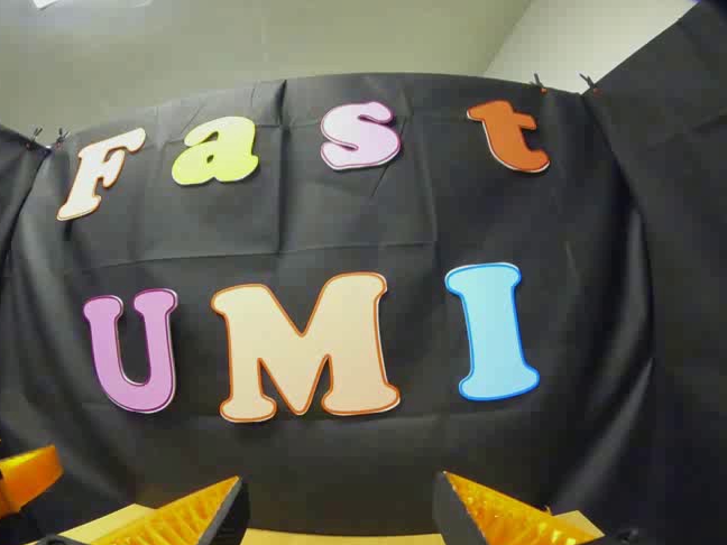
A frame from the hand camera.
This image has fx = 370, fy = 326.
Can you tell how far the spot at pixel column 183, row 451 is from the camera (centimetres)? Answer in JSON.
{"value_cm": 61.0}
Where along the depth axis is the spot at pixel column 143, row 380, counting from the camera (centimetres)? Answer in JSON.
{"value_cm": 63.8}
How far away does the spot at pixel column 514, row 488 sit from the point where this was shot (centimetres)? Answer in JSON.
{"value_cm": 57.1}
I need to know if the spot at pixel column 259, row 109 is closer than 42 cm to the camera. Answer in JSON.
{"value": false}
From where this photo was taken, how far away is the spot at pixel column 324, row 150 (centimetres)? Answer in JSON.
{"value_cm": 84.9}
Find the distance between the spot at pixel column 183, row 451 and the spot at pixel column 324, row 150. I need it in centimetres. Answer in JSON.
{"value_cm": 85.8}
